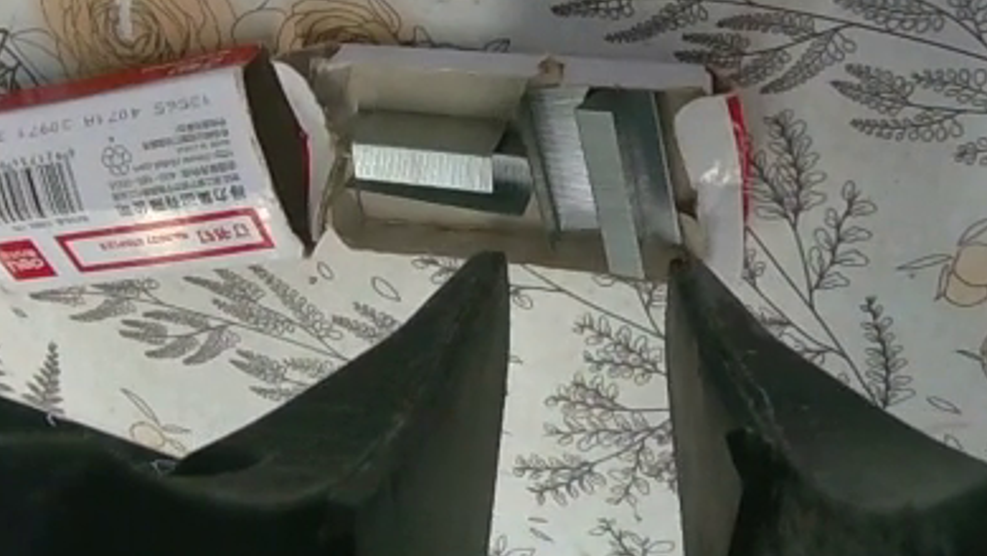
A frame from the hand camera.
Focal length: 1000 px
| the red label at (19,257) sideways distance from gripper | 11 centimeters to the left |
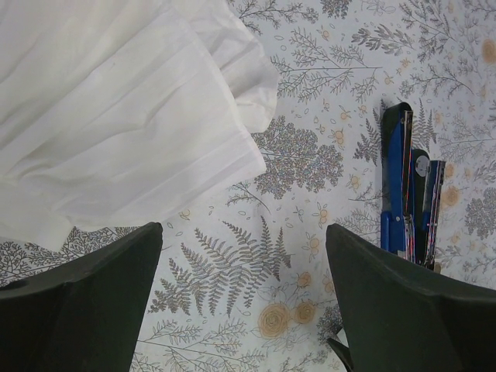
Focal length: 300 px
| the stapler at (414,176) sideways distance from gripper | 22 centimeters to the right |
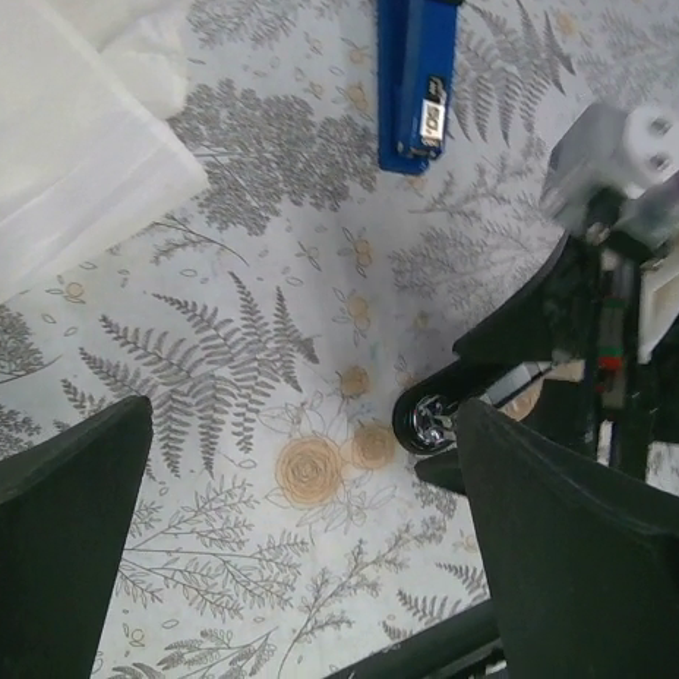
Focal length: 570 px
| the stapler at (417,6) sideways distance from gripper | 6 centimeters to the right |
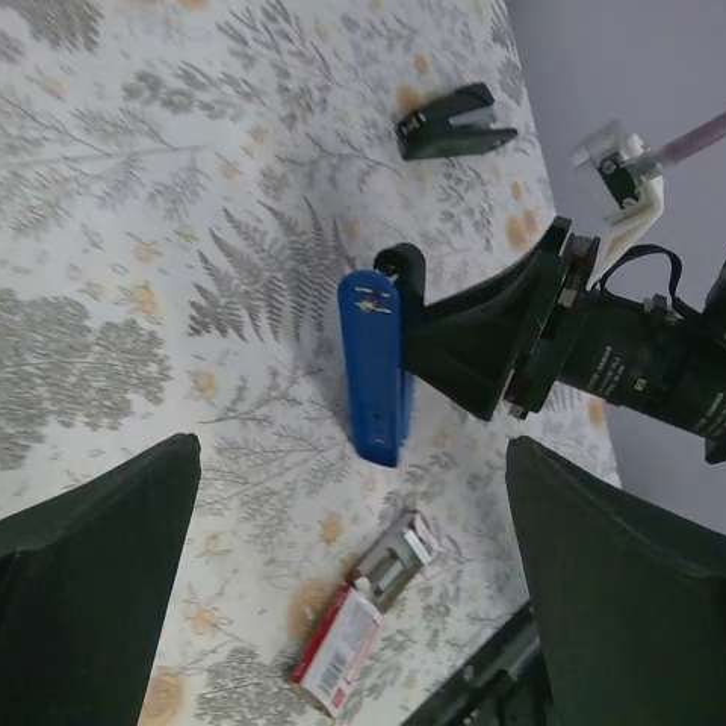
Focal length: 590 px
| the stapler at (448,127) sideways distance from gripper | 8 centimeters to the right |
